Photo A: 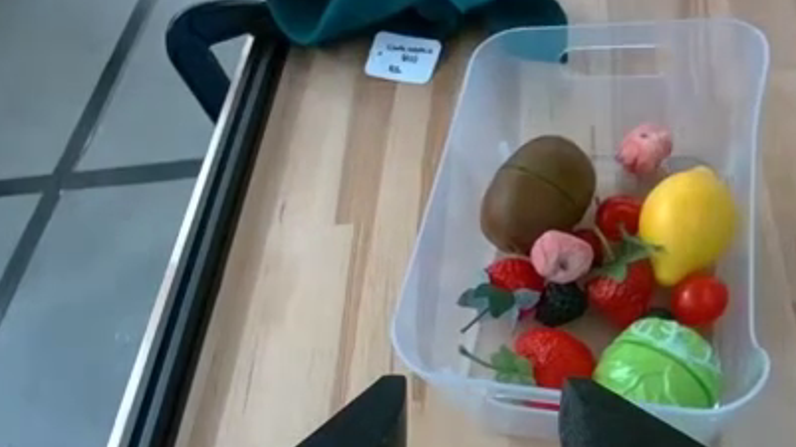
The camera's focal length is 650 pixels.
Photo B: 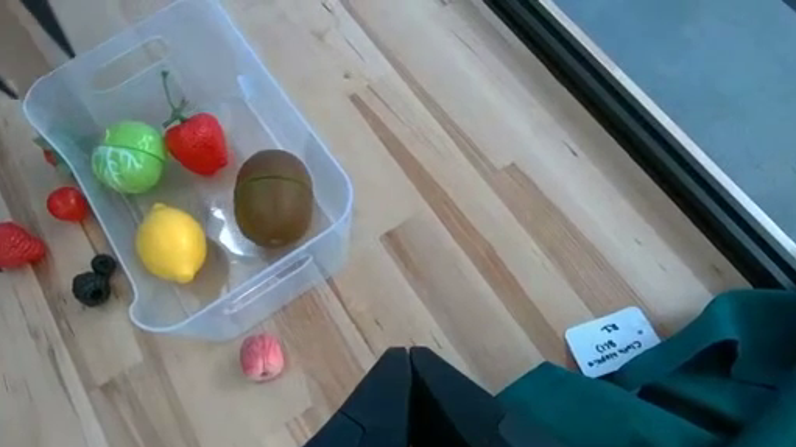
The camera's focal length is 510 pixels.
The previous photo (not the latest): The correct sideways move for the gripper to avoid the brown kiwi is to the left.
